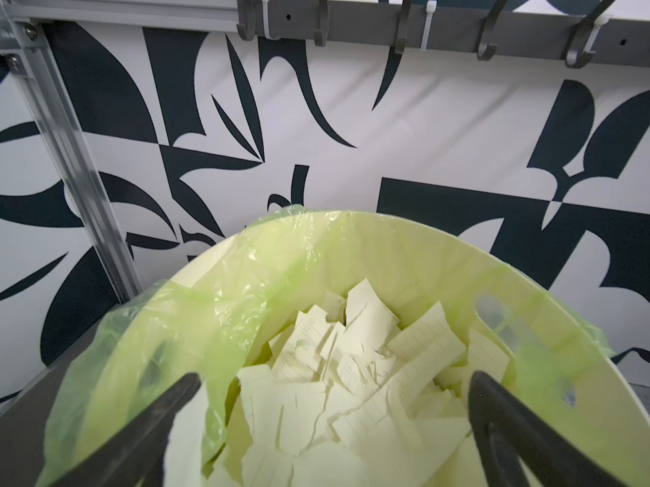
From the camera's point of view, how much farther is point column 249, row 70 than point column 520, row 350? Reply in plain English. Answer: It's 13.2 cm deeper.
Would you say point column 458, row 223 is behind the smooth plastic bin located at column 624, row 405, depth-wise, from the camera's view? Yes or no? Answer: yes
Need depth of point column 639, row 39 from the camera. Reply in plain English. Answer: Close to 22.2 cm.
